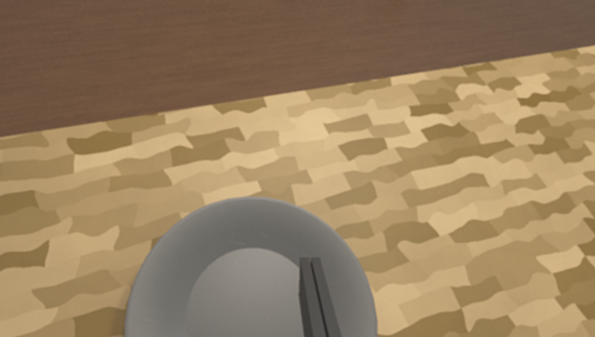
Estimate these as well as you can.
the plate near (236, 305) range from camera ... 0.249 m.
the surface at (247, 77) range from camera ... 1.284 m.
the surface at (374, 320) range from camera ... 0.251 m.
